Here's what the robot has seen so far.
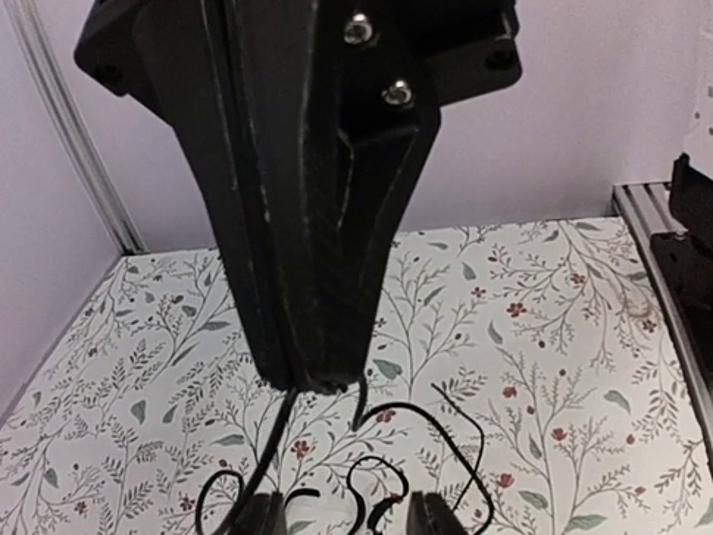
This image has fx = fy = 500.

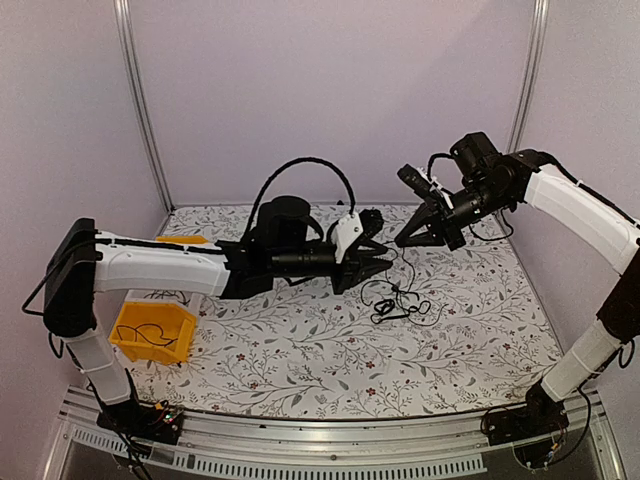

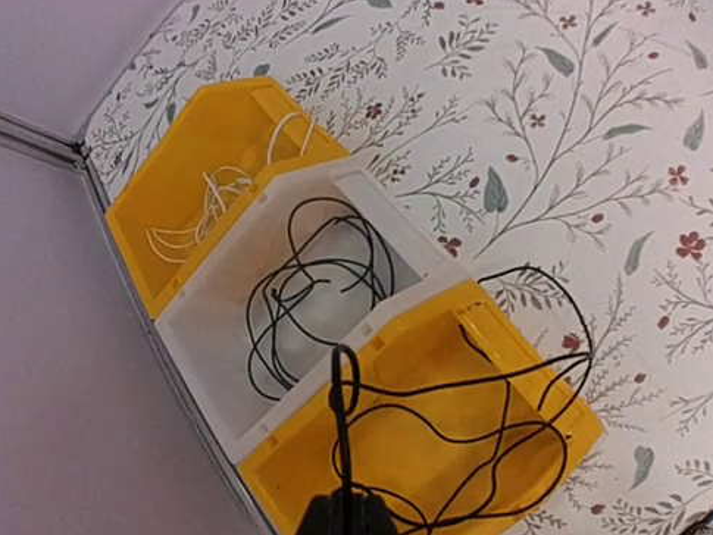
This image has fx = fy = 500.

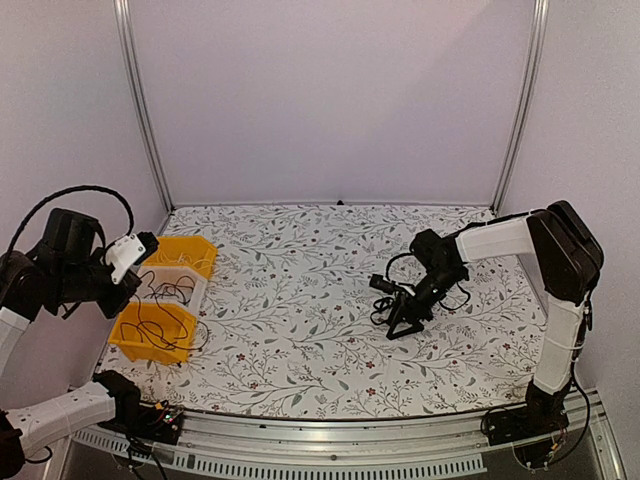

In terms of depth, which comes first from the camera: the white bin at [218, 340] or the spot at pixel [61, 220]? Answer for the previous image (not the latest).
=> That would be the white bin at [218, 340].
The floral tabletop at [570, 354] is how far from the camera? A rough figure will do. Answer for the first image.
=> About 40 cm.
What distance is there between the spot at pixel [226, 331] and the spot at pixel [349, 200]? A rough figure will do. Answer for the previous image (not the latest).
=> That's roughly 14 cm.
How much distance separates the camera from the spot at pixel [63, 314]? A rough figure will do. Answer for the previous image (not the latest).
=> About 42 cm.
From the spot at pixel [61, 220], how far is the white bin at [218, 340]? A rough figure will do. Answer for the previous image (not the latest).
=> I'd say 31 cm.
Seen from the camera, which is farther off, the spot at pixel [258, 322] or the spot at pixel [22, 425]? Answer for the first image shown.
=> The spot at pixel [22, 425] is further.
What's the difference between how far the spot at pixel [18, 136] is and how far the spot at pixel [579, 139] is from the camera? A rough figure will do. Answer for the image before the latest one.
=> The spot at pixel [18, 136] is farther by 21 cm.
